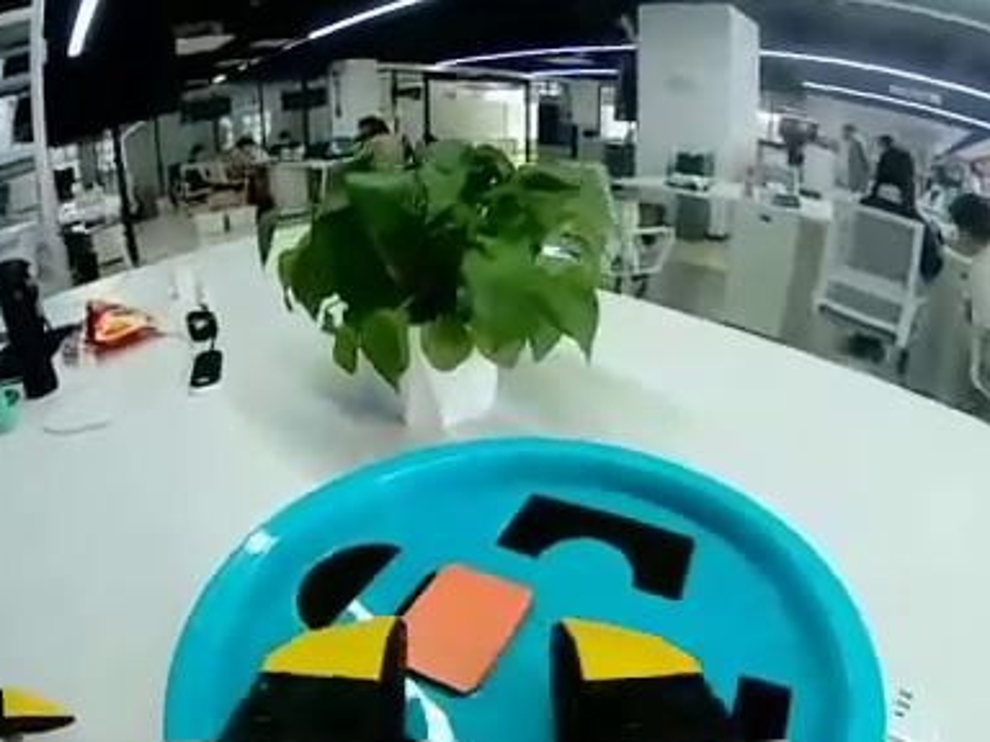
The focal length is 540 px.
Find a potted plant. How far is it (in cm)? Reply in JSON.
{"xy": [455, 266], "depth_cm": 48.1}
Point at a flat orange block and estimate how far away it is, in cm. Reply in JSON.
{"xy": [467, 627], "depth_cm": 14.3}
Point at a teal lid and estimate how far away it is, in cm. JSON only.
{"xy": [725, 601], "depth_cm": 14.4}
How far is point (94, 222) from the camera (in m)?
1.855
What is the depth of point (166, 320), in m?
0.957
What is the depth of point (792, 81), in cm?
401.1
